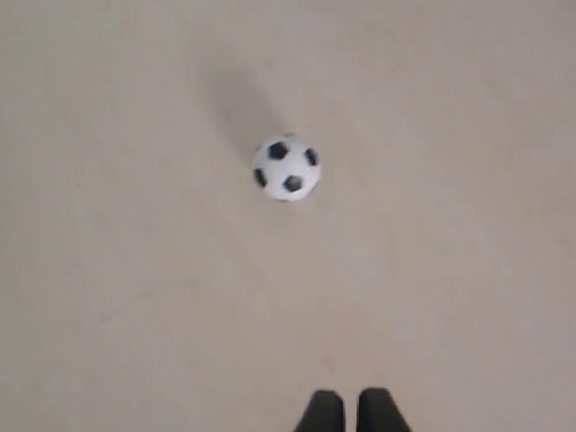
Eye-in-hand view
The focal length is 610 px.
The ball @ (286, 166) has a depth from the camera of 30 centimeters.
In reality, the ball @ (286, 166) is 3 centimeters wide.
